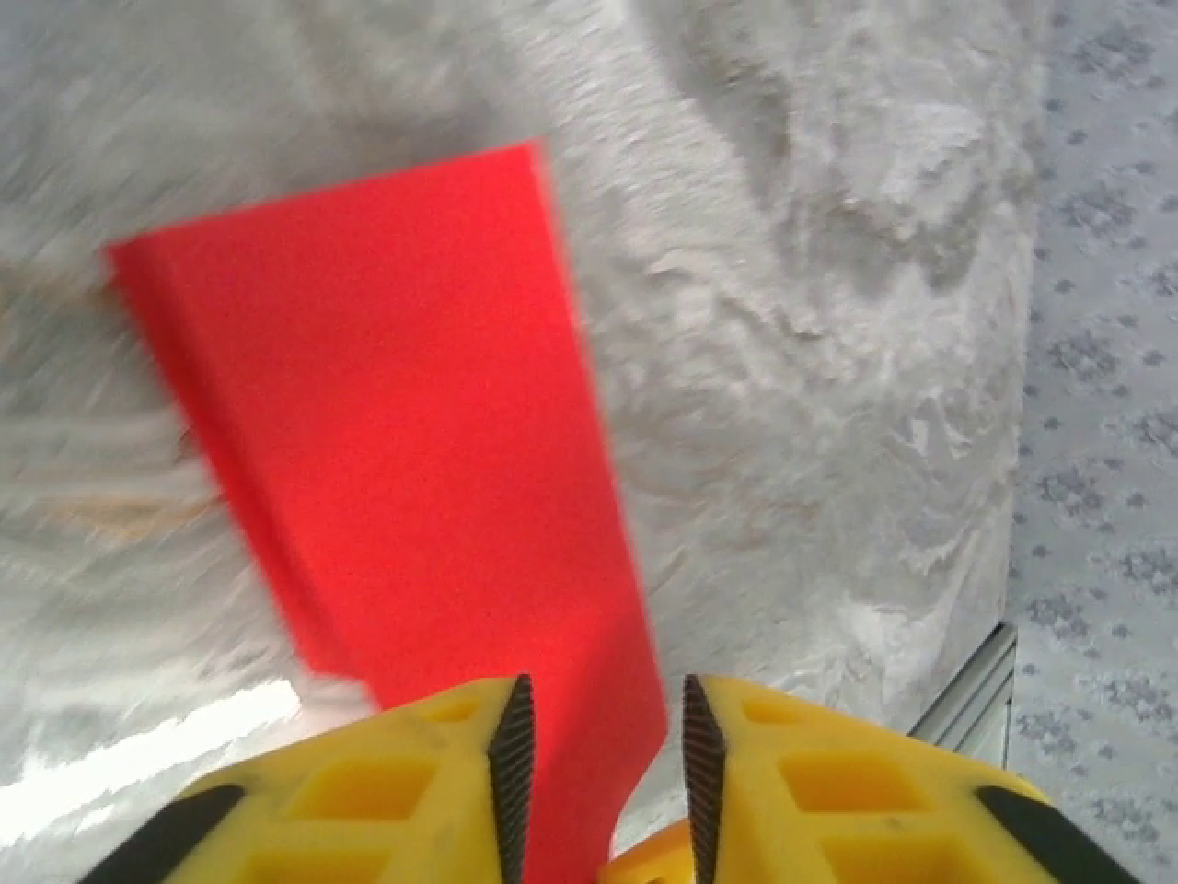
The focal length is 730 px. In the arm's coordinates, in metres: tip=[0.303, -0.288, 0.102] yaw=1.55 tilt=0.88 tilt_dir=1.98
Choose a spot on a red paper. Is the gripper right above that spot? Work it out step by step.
Red paper: pixel (365, 348)
Spot straight below the gripper: (332, 591)
Offset right in the picture ≈ 0.008 m
Offset up in the picture ≈ 0.047 m
Picture right, in the arm's axes = (cos(yaw), sin(yaw)) = (cos(1.55), sin(1.55)) = (0.021, 1.000)
Picture up, in the arm's axes = (-sin(yaw), cos(yaw)) = (-1.000, 0.021)
Move = offset right × picture right + offset up × picture up = 0.008 × (0.021, 1.000) + 0.047 × (-1.000, 0.021) = (-0.047, 0.009) m
Target = tip + move = (0.303, -0.288) + (-0.047, 0.009) = (0.256, -0.279) m
Distance to move = √((-0.047)² + 0.009²) = 0.048 m
Lined up (within 0.02 m)? 0.048 ≥ 0.02, so no
